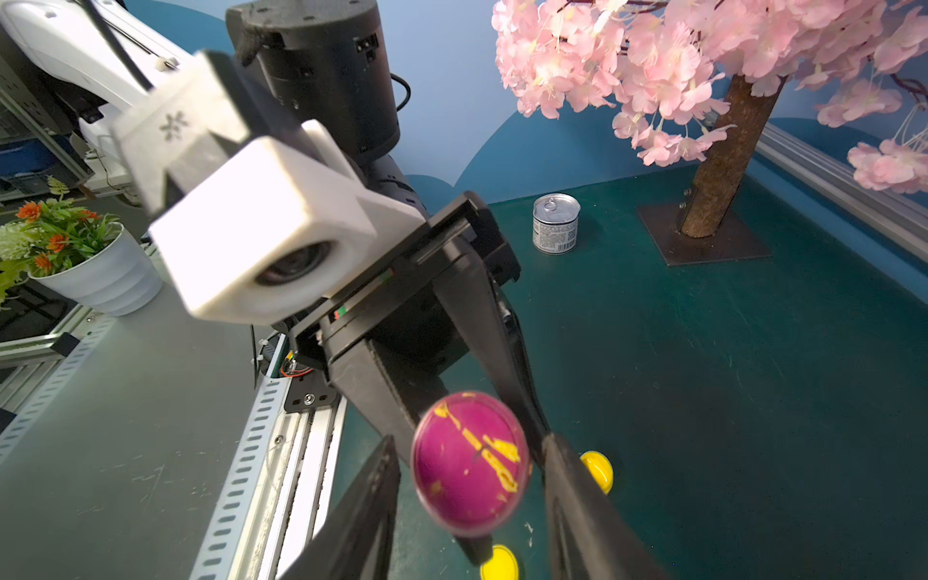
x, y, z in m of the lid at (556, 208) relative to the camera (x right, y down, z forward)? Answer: 0.150, -0.097, 0.536
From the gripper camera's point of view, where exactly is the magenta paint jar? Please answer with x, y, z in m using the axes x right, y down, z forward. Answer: 0.002, 0.049, 0.090
